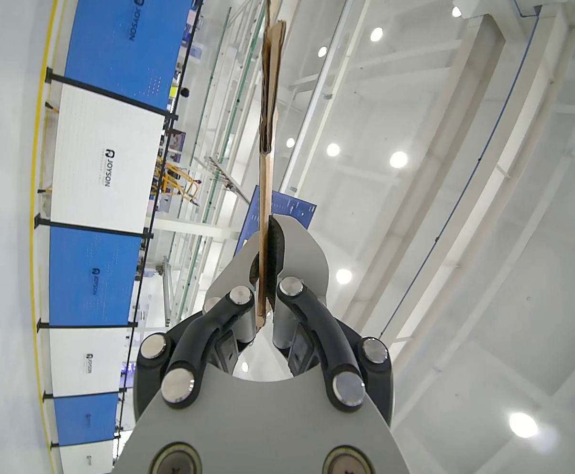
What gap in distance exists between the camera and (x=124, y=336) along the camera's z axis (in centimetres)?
304.3

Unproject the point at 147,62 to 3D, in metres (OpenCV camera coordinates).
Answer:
(-1.350, -1.663, 2.006)

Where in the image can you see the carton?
(270, 104)

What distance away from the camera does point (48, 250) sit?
7.439 feet

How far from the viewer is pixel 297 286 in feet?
0.28

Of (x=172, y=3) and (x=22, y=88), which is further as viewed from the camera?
(x=172, y=3)

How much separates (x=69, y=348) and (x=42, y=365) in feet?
1.32

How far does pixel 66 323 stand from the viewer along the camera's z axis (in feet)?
8.65

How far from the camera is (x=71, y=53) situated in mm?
1734

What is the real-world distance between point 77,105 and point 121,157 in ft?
1.88

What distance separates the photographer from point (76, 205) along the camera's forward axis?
2234 mm

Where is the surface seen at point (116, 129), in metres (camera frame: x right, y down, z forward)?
(-1.718, -1.065, 2.128)

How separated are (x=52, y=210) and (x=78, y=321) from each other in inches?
57.91

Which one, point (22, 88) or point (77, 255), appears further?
point (77, 255)

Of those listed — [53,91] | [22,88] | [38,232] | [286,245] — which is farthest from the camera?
[38,232]

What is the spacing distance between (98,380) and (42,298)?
4.856 ft

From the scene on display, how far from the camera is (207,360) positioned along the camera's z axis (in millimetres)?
66

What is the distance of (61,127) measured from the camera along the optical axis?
192.5cm
